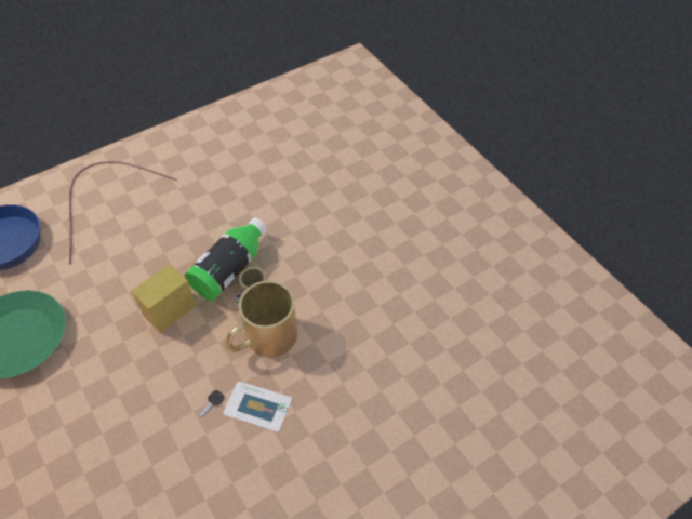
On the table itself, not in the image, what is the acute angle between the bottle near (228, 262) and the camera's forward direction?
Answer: 34°
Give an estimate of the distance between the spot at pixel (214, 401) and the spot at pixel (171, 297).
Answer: 0.168 meters
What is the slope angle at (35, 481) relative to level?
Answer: 0°
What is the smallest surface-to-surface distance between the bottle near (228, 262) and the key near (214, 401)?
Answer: 0.148 meters
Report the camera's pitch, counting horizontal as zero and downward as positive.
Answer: 54°
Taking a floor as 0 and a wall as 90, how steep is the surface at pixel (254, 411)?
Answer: 0°
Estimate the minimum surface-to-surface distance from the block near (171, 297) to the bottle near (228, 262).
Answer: 0.011 meters
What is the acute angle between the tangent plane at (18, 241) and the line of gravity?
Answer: 90°
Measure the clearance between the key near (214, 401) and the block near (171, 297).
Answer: 0.135 meters
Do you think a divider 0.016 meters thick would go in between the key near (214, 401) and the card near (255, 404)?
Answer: no
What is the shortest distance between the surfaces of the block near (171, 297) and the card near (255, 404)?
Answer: 0.149 meters
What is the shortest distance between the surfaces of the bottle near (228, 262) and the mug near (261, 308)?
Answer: 0.063 meters
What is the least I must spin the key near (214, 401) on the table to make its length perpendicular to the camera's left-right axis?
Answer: 35°
